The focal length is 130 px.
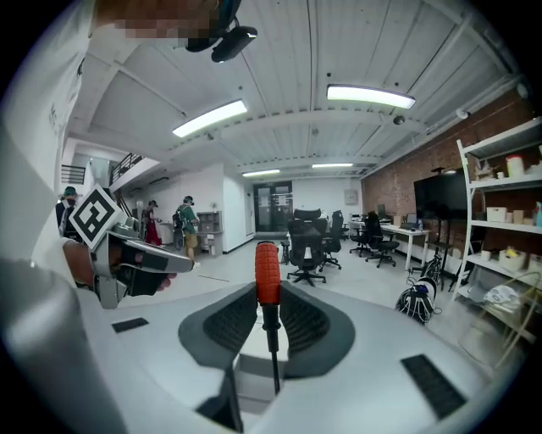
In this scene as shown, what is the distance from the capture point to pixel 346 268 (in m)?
2.16

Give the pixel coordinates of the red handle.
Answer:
(267, 274)

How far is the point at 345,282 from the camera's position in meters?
1.70

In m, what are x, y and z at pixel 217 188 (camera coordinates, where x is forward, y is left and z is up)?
(3.228, 1.450, 0.815)

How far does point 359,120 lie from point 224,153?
2.86 m

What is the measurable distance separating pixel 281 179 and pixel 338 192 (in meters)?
2.27

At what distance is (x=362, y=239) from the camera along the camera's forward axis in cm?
265.3

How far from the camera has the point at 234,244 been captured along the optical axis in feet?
12.16

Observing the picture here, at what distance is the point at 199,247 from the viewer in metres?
3.19

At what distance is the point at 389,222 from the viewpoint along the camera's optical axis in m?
2.70

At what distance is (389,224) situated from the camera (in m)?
2.65

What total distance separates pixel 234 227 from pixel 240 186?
1417 mm

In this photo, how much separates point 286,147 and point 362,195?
3664 millimetres

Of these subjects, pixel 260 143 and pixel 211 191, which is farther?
pixel 211 191

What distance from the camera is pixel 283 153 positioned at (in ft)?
10.50

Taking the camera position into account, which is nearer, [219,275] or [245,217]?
[219,275]

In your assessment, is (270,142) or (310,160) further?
(310,160)

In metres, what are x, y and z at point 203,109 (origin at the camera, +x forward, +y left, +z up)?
(1.386, 0.978, 1.580)
